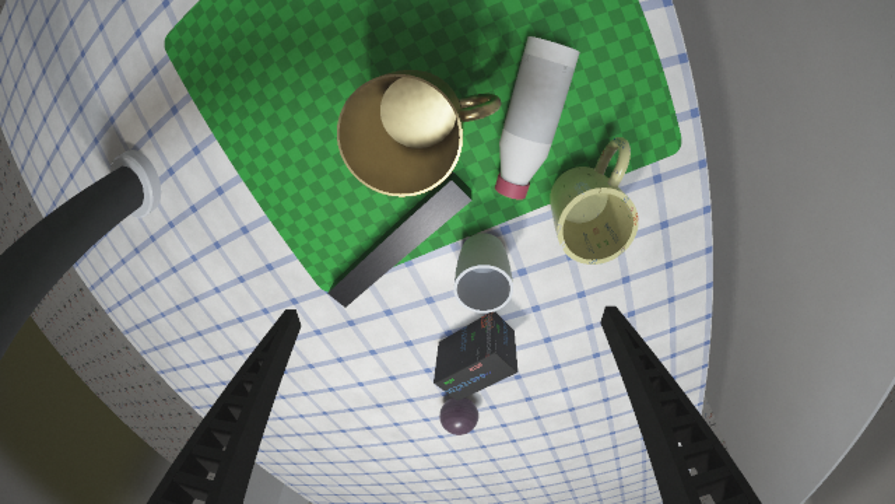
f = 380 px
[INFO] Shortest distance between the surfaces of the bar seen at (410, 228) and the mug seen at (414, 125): 0.027 m
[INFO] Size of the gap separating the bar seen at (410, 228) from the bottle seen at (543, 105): 0.024 m
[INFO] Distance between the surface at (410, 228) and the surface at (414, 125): 0.099 m
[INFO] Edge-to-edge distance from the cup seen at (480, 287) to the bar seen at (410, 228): 0.033 m
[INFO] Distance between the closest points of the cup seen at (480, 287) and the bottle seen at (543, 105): 0.054 m
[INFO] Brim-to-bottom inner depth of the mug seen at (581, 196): 0.063 m
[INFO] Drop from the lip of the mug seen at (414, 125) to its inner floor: 0.095 m
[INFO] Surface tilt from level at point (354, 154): 89°
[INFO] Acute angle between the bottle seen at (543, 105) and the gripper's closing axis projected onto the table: 77°
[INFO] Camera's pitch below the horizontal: 58°
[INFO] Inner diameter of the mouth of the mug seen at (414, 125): 0.083 m
